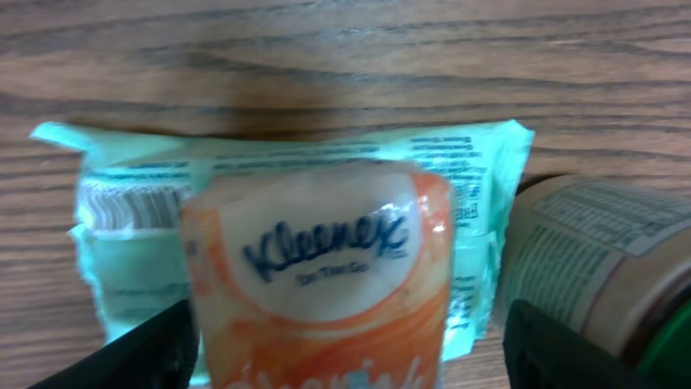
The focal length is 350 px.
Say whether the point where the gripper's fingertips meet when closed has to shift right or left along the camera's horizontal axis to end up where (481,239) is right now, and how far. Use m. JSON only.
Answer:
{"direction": "right", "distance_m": 0.038}

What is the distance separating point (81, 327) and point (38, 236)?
33 mm

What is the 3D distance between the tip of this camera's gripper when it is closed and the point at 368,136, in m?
0.055

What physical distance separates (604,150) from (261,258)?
0.419 feet

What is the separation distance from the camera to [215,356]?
69 millimetres

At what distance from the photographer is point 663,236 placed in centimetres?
7.7

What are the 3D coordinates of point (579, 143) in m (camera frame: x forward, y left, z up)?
(0.123, -0.082, 0.019)

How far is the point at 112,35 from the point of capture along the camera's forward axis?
0.304 ft

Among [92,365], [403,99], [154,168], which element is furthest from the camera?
[403,99]

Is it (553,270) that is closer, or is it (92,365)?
(92,365)

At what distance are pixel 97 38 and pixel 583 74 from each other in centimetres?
14.8

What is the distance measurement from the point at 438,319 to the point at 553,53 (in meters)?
0.095

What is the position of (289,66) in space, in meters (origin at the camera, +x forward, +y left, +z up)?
(0.102, 0.016, 0.037)

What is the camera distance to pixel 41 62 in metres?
0.092

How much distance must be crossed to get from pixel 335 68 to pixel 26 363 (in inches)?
5.38

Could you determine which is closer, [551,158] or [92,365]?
[92,365]

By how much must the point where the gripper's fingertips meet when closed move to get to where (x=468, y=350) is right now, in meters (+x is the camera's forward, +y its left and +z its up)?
(0.014, -0.039, -0.015)

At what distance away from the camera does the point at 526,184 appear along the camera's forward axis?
0.407 feet

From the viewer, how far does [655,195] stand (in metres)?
0.093

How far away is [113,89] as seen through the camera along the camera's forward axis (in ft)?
0.315

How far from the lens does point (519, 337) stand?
0.078 meters

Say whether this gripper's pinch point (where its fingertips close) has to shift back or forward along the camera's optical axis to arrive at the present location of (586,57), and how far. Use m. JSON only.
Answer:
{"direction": "forward", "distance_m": 0.020}

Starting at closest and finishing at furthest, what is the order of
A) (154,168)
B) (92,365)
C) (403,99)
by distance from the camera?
(92,365)
(154,168)
(403,99)

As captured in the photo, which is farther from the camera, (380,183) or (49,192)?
(49,192)

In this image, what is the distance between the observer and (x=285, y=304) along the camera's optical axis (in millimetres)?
64

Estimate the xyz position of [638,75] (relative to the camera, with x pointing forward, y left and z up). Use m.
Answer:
(0.120, -0.101, 0.042)
